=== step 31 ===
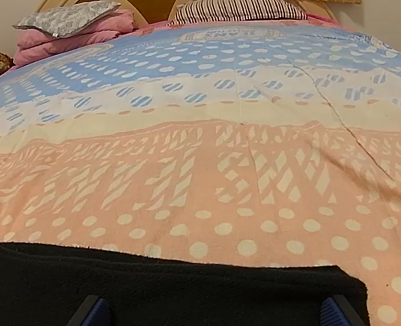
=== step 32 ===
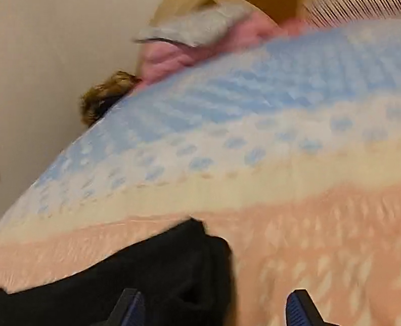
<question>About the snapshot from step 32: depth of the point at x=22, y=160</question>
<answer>Approximately 1592 millimeters</answer>
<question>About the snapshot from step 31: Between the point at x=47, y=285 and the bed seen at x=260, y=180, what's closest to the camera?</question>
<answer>The point at x=47, y=285</answer>
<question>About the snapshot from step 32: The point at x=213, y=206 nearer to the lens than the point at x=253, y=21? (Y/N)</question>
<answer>Y</answer>
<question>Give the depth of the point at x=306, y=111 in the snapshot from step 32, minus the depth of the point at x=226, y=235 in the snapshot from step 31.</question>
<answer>211 millimeters</answer>
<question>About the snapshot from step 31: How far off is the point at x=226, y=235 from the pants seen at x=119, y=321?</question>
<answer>Approximately 75 millimeters</answer>
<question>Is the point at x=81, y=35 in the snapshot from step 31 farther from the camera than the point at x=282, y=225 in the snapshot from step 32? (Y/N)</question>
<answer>Y</answer>
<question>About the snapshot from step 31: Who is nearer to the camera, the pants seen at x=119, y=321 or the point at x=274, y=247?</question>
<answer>The pants seen at x=119, y=321</answer>
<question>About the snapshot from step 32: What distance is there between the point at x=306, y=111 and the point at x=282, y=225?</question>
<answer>Approximately 203 millimeters</answer>
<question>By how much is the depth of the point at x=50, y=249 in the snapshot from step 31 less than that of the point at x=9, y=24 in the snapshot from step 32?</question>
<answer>1545 millimeters</answer>
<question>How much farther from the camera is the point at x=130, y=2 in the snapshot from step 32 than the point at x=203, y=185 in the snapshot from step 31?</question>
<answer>1606 millimeters</answer>
